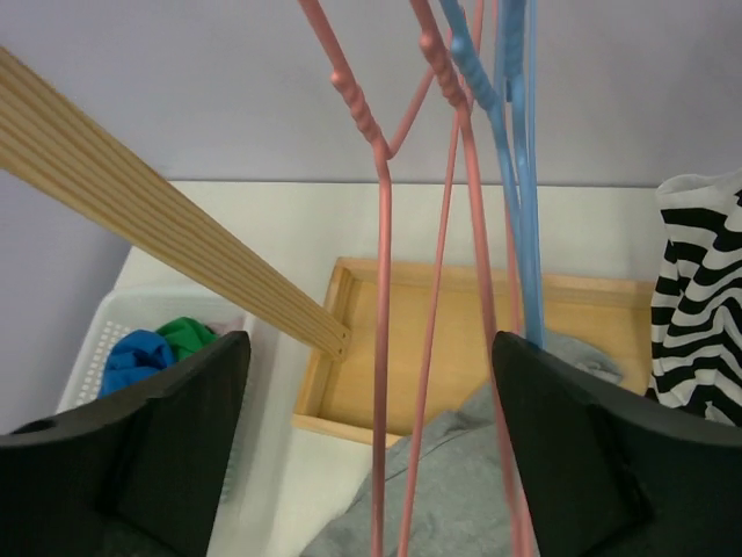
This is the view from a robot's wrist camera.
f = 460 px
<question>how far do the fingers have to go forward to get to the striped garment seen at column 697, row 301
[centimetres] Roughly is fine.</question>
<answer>14 centimetres forward.</answer>
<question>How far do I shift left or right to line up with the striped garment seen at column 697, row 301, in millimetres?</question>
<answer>Roughly 261 millimetres to the right for the striped garment seen at column 697, row 301.</answer>
